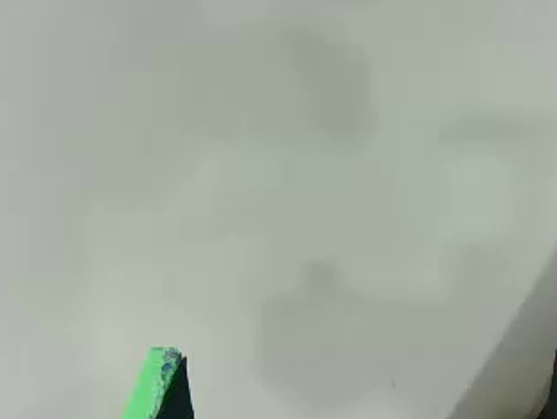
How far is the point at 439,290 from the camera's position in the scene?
0.835 feet

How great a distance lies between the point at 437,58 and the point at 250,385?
156 millimetres

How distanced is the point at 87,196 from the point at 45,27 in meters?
0.075

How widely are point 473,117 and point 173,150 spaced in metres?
0.125

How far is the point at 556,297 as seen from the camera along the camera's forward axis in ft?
0.842

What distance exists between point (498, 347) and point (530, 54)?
0.425 feet

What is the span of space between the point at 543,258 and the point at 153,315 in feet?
0.534

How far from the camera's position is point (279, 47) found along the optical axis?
26.0 centimetres

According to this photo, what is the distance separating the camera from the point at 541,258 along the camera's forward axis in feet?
0.845

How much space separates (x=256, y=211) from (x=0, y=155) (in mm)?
109

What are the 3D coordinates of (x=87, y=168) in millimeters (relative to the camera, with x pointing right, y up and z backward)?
(-77, 16, -252)

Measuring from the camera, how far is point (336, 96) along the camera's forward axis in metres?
0.259

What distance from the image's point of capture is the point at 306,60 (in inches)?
10.23

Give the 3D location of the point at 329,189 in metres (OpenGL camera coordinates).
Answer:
(0.020, 0.008, -0.256)

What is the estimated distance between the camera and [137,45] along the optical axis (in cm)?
25.7

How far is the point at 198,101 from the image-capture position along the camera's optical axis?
25.6cm

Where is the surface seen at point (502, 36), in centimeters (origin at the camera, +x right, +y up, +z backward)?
(9.8, 7.6, -26.5)

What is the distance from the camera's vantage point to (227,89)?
0.845 ft
